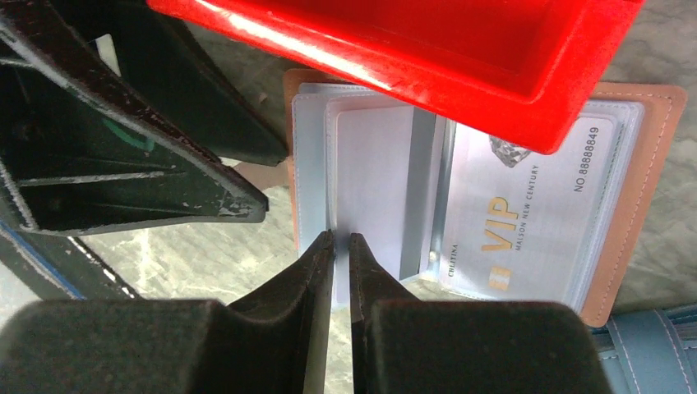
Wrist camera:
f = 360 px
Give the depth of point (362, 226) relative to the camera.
Roughly 5.6 inches.

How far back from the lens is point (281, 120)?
The depth is 7.5 inches.

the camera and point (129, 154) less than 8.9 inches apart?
Yes.

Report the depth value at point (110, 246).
I'd estimate 11.5 inches.

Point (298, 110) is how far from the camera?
Roughly 6.5 inches.

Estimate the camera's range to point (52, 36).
The camera is 3.9 inches from point (52, 36).

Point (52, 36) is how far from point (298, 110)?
The distance is about 3.5 inches.

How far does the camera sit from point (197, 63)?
6.2 inches or so.

